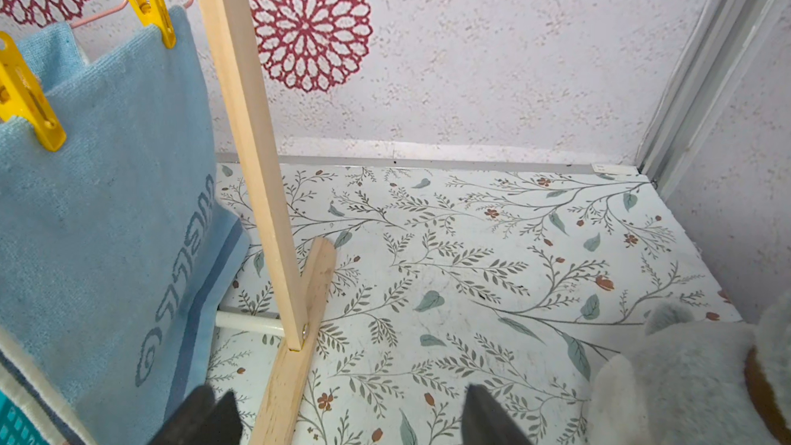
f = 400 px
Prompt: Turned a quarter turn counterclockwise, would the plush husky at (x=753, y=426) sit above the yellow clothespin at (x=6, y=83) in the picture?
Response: yes

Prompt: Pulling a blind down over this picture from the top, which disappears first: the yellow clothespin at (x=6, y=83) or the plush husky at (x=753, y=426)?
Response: the yellow clothespin

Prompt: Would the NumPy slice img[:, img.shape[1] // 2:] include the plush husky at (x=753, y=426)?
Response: yes

